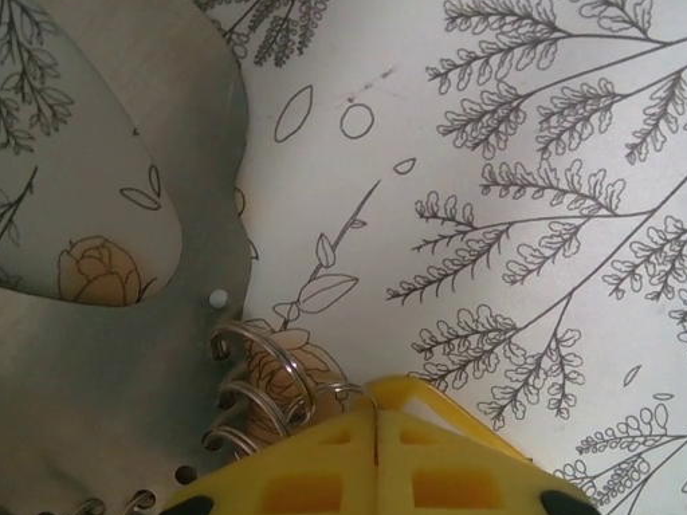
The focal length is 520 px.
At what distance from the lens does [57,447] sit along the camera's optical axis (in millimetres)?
105

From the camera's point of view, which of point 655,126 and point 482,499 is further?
point 655,126

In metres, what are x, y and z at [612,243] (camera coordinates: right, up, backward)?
(0.050, 0.003, -0.095)

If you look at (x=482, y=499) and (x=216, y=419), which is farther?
(x=216, y=419)

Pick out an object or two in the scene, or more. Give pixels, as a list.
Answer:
- keyring (283, 361)

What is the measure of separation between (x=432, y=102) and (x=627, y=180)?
39mm

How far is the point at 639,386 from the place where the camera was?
100mm

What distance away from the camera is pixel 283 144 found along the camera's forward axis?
94 mm

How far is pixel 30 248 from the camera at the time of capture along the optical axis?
0.100 m

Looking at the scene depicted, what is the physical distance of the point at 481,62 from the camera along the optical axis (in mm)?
90

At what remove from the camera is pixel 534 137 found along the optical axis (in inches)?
3.64

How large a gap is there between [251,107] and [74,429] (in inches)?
2.80

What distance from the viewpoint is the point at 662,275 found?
0.096 meters

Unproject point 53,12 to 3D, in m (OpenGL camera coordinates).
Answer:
(-0.051, 0.043, -0.092)

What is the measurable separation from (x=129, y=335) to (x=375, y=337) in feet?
0.153

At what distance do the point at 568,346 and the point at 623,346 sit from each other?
0.42 inches

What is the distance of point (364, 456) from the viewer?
7.4 cm
